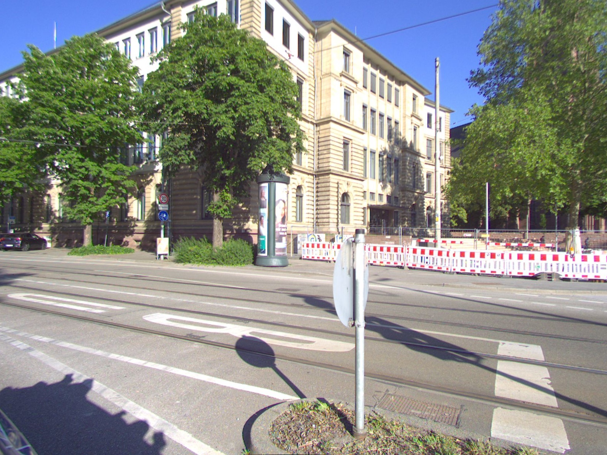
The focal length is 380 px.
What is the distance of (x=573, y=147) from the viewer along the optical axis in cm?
2472

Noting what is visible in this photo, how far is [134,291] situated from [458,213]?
63109mm

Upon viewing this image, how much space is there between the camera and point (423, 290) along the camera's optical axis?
37.1 feet

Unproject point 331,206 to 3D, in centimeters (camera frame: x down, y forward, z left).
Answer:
(-172, 3269, -238)

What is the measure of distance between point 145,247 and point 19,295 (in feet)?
73.7

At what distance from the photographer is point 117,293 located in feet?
30.4

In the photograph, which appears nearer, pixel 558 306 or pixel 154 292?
pixel 558 306

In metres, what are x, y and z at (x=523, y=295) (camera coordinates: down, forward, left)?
(1.81, 10.57, -6.03)

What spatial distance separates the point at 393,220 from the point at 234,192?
26.0 metres

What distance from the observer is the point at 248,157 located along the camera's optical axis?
1746 cm

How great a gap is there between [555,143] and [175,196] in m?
26.8

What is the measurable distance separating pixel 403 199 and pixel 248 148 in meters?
30.2

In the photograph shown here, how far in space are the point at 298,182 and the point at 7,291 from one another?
931 inches

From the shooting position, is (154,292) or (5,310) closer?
(5,310)

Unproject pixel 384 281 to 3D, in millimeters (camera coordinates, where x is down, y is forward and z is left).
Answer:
(1913, 13855, -2948)

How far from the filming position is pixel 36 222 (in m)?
38.9

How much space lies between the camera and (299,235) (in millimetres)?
26583

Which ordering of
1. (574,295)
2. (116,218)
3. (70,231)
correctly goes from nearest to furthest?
(574,295)
(116,218)
(70,231)

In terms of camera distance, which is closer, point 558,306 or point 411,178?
point 558,306

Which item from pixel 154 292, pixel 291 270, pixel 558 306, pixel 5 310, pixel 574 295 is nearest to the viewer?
pixel 5 310

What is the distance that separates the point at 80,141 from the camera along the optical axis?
27431 millimetres

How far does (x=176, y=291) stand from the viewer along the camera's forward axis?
9.93 metres

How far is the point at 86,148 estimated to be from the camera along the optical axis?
25.7 meters
